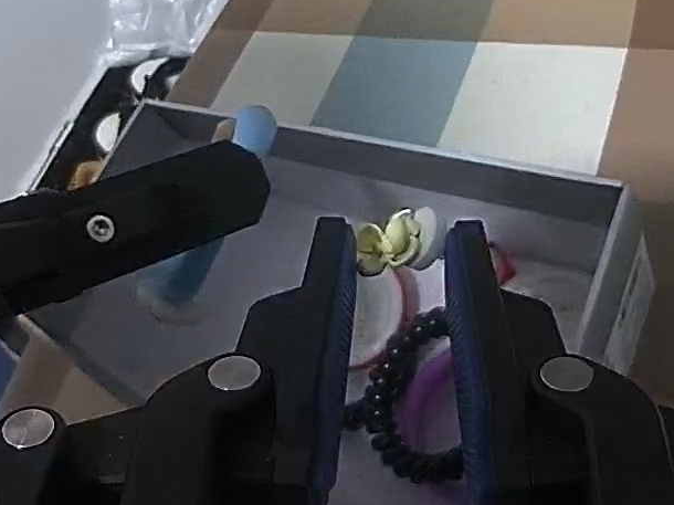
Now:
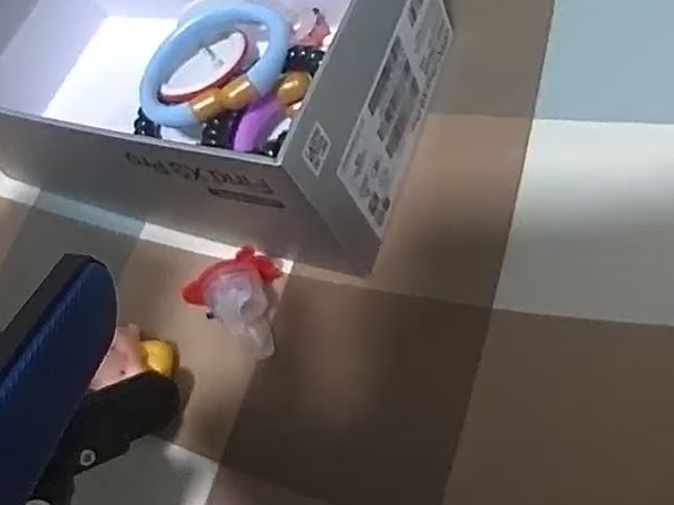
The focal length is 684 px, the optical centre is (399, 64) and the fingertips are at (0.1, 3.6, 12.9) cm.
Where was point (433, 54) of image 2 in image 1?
[636, 330]
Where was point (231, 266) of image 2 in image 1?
out of view
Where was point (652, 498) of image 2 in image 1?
out of view
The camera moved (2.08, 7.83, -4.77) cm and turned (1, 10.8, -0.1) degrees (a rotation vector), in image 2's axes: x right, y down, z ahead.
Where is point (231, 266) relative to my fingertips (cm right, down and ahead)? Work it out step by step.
Match in image 1: out of view, so can't triangulate
Estimated depth ≈ 18.6 cm
Right of the camera ≈ -4.8 cm
Down from the camera ≈ 5.8 cm
From the fingertips = (right, down, depth) - fingertips = (-4.8, 5.8, 18.6) - (0.1, 3.6, 12.9) = (-4.9, 2.2, 5.7) cm
Would closing now pinch that exact spot? no
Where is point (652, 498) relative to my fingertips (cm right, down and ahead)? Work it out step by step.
Match in image 1: out of view, so can't triangulate
Estimated depth ≈ 12.8 cm
Right of the camera ≈ 5.9 cm
Down from the camera ≈ 10.1 cm
From the fingertips = (right, down, depth) - fingertips = (5.9, 10.1, 12.8) - (0.1, 3.6, 12.9) = (5.8, 6.5, -0.1) cm
Would closing now pinch that exact spot? no
